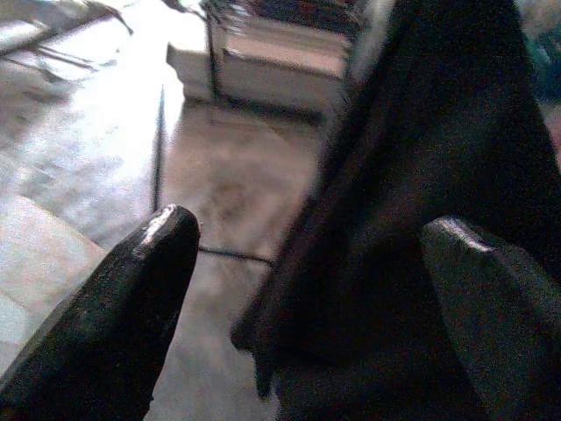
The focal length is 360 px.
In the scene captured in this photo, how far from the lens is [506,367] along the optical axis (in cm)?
6.8

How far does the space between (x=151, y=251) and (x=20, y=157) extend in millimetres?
1226

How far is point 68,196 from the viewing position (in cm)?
97.0

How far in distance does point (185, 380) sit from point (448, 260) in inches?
28.91

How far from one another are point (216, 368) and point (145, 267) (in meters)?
0.743

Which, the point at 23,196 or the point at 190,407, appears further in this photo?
the point at 23,196

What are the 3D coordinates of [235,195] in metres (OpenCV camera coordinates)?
(-0.138, -0.039, 1.078)

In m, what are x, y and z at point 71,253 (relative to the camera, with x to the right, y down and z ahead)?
(-0.507, 0.109, 0.857)

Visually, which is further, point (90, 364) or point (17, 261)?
point (17, 261)

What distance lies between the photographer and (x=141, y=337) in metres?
0.068

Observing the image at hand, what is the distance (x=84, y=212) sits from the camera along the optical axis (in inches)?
37.03

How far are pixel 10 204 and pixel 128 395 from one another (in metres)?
1.089

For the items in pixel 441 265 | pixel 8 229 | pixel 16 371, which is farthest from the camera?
pixel 8 229

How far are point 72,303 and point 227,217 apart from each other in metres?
0.953

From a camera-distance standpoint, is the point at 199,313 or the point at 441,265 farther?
the point at 199,313

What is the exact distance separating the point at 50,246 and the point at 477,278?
0.990 meters

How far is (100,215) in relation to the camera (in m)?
0.942

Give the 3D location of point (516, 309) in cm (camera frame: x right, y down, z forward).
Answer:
(4.4, 1.9, 6.6)

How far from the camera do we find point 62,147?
109.9 cm

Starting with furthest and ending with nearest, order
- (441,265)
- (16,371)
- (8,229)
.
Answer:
(8,229), (441,265), (16,371)

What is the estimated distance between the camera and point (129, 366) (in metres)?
0.065

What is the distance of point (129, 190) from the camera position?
1.019 m

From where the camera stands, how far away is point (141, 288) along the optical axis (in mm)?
67
